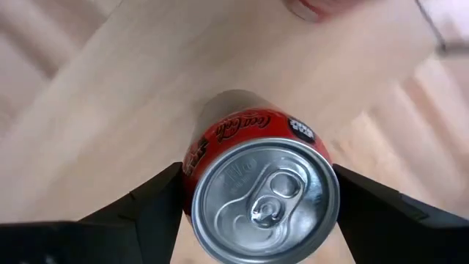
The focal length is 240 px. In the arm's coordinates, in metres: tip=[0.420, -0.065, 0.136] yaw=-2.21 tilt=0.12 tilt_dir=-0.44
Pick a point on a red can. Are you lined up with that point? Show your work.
Red can: at (260, 176)
Going straight down, the gripper lands at: (261, 173)
Offset right in the image ≈ -0.003 m
Offset up in the image ≈ 0.010 m
Image right, in the arm's axes = (cos(yaw), sin(yaw)) = (cos(-2.21), sin(-2.21)) = (-0.597, -0.803)
Image up, in the arm's axes = (-sin(yaw), cos(yaw)) = (0.803, -0.597)
Move = offset right · image right + offset up · image up = -0.003 · (-0.597, -0.803) + 0.010 · (0.803, -0.597) = (0.010, -0.004) m
New position = tip + move = (0.420, -0.065) + (0.010, -0.004) = (0.430, -0.069) m
Distance to move = √(0.010² + (-0.004)²) = 0.011 m
Lined up (within 0.02 m)? 0.011 < 0.02, so yes
